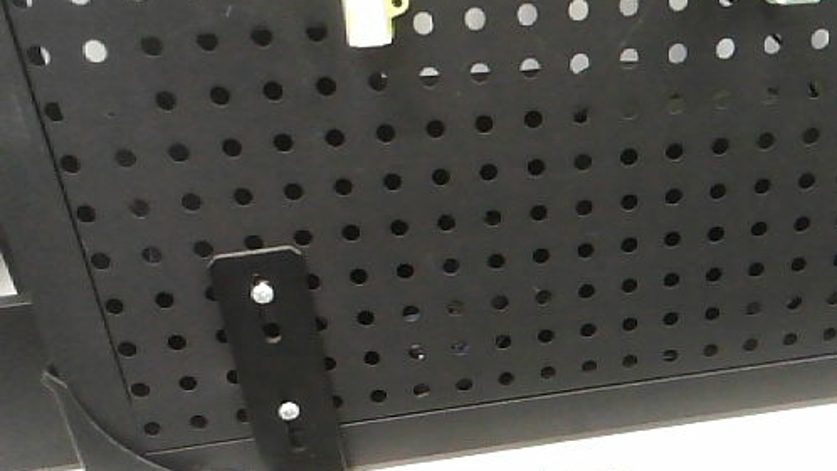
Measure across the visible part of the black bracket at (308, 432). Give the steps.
Physical size ~ 3.0 cm
Opposite edges: (255, 443), (338, 426)
Apparent size = sqrt((338 - 255)**2 + (443 - 426)**2) = 85 px
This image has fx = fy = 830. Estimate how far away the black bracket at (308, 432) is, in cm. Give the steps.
Distance from the camera = focal length * physical size / apparent size = 830 * 3.0 / 85 = 29.3 cm
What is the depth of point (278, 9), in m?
0.248
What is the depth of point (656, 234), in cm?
29.8
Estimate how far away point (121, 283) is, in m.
0.276
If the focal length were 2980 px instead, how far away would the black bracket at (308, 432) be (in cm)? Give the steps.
Distance from the camera = focal length * physical size / apparent size = 2980 * 3.0 / 85 = 105.2 cm
